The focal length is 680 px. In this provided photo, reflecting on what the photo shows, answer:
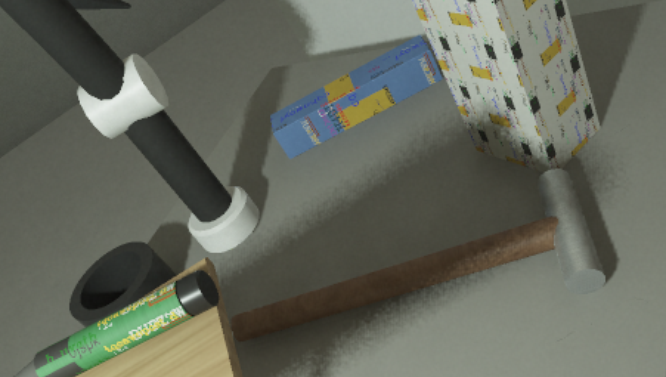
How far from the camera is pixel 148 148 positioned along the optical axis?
653 millimetres

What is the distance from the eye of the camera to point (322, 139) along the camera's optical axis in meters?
0.787

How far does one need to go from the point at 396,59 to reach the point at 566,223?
0.325 metres

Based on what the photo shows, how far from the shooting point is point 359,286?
55.8 centimetres

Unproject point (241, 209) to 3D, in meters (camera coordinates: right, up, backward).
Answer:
(-0.095, -0.022, -0.710)

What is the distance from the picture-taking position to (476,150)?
0.654 metres

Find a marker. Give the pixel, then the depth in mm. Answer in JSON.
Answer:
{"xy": [117, 333], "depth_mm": 297}

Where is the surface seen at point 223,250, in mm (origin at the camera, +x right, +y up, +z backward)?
(-115, -66, -718)

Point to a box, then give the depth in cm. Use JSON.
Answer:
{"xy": [508, 51], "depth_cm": 50.9}

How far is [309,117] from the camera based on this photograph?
768mm

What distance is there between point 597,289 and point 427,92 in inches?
13.59

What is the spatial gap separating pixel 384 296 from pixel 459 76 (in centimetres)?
19.5

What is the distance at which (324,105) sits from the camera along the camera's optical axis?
76.4cm

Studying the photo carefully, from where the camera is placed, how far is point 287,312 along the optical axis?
0.578 meters

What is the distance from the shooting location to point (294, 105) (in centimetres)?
79.6

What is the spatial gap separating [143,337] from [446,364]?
26.4cm

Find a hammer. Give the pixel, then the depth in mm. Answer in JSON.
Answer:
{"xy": [452, 265], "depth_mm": 532}
